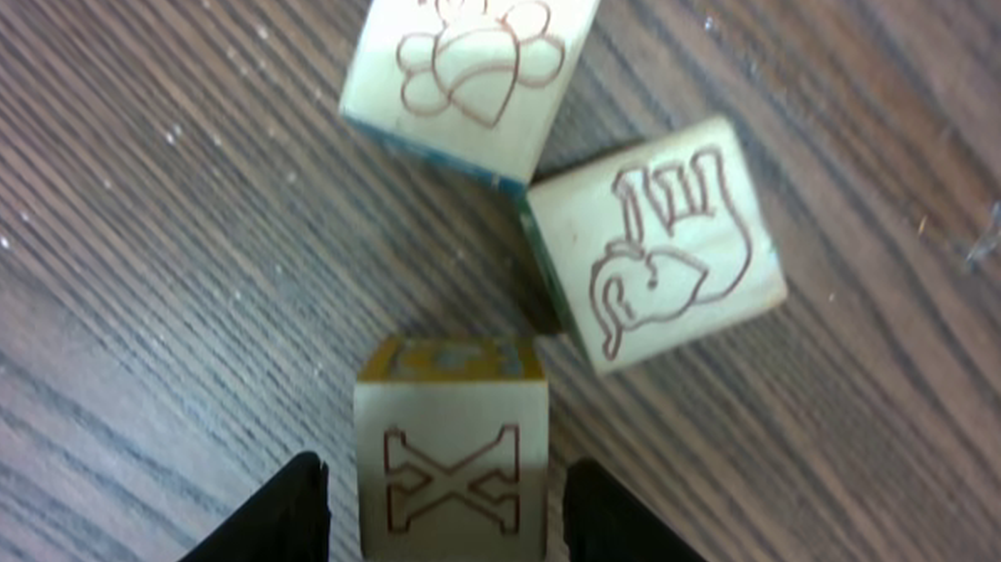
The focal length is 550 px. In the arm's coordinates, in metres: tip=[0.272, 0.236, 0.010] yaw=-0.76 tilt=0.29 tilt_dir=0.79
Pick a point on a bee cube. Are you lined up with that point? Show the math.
Bee cube: at (451, 410)
Where the gripper would land: (458, 484)
Offset right in the image ≈ -0.001 m
Offset up in the image ≈ 0.017 m
Image right, in the arm's axes = (cos(yaw), sin(yaw)) = (cos(-0.76), sin(-0.76)) = (0.725, -0.689)
Image up, in the arm's axes = (-sin(yaw), cos(yaw)) = (0.689, 0.725)
Move = offset right × image right + offset up × image up = -0.001 × (0.725, -0.689) + 0.017 × (0.689, 0.725) = (0.011, 0.013) m
Goal = tip + move = (0.272, 0.236) + (0.011, 0.013) = (0.283, 0.249) m
Distance to move = √(0.011² + 0.013²) = 0.017 m
Lined up (within 0.02 m)? 0.017 < 0.02, so yes
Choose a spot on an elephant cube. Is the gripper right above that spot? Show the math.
Elephant cube: at (656, 252)
Where the gripper would land: (458, 484)
Offset right in the image ≈ 0.028 m
Offset up in the image ≈ 0.042 m
Image right, in the arm's axes = (cos(yaw), sin(yaw)) = (cos(-0.76), sin(-0.76)) = (0.725, -0.689)
Image up, in the arm's axes = (-sin(yaw), cos(yaw)) = (0.689, 0.725)
Move = offset right × image right + offset up × image up = 0.028 × (0.725, -0.689) + 0.042 × (0.689, 0.725) = (0.049, 0.011) m
Goal = tip + move = (0.272, 0.236) + (0.049, 0.011) = (0.321, 0.247) m
Distance to move = √(0.049² + 0.011²) = 0.050 m
Lined up (within 0.02 m)? 0.050 ≥ 0.02, so no
